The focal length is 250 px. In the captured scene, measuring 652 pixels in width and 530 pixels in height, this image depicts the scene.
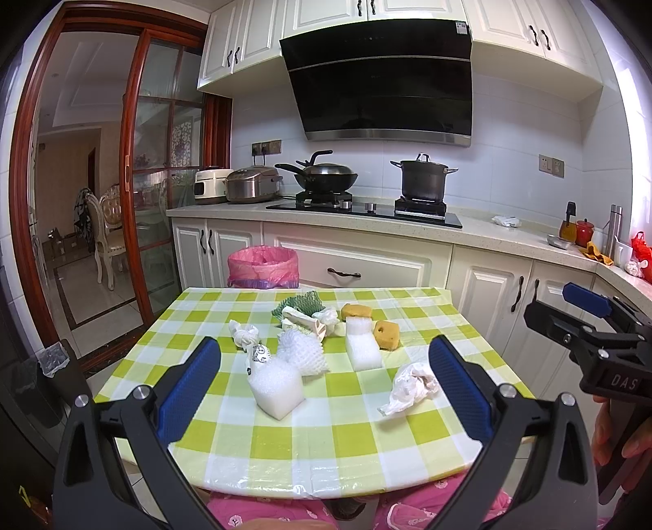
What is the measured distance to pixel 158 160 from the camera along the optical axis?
127.8cm

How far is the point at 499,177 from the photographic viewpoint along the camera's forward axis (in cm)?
100.5

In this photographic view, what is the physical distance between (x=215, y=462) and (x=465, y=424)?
1.044 ft

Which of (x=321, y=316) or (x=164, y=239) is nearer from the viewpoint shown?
(x=321, y=316)

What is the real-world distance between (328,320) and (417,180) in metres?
0.692

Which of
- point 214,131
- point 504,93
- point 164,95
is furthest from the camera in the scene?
point 214,131

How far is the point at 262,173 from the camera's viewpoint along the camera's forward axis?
1.297 m

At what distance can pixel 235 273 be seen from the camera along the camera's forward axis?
766 millimetres

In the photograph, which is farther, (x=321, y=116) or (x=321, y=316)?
(x=321, y=116)

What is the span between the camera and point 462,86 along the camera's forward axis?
759 millimetres

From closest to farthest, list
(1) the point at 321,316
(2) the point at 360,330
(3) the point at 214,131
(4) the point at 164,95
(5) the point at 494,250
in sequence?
(2) the point at 360,330 < (1) the point at 321,316 < (5) the point at 494,250 < (4) the point at 164,95 < (3) the point at 214,131

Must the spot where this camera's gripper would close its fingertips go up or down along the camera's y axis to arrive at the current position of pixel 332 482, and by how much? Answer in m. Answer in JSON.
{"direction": "down", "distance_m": 0.223}

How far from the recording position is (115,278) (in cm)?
198.3

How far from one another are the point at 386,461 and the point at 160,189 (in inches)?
70.61

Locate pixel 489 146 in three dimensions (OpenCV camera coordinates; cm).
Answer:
(84.3, -62.5, 98.0)

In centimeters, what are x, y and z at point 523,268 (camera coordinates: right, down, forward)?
(63.8, -0.1, 62.6)

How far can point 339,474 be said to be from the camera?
0.769 feet

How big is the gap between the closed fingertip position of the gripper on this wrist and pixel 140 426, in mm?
99

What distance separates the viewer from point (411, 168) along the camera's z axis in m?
0.895

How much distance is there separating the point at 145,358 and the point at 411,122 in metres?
1.326

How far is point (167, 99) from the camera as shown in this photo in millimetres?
1158

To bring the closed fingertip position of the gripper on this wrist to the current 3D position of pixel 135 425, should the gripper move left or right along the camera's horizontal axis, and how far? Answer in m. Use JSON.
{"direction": "left", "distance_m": 0.058}

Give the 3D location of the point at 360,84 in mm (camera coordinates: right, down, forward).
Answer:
(167, -872, 951)

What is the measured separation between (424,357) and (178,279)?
5.718ft

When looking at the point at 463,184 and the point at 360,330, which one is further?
the point at 463,184

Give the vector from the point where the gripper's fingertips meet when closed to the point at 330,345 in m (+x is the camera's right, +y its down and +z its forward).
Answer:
(0.012, 0.121, 0.367)

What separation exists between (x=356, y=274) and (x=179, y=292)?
1.428m
